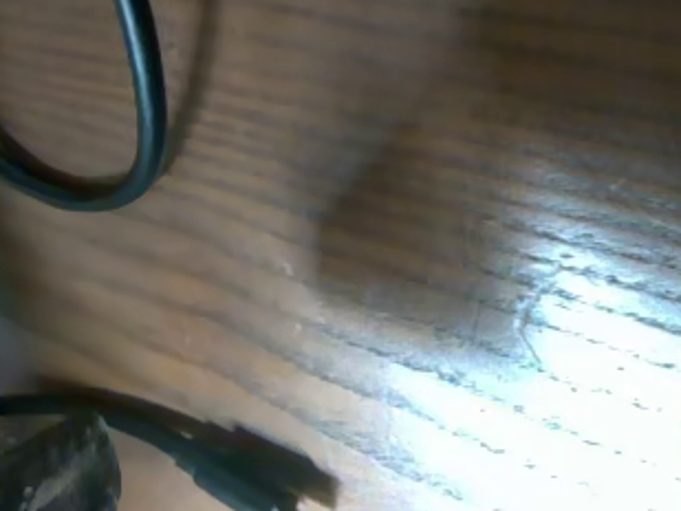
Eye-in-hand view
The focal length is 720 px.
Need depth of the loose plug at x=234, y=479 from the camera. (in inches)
The depth is 5.8 inches.
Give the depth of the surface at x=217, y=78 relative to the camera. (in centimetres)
Its depth is about 12.2 centimetres.
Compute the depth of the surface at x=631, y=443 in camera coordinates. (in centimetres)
I'd estimate 10.4 centimetres.
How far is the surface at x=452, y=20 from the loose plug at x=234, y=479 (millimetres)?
About 99 millimetres, straight-line.
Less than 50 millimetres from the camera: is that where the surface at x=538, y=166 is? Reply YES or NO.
NO
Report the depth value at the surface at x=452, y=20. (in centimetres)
Looks like 9.8 centimetres.
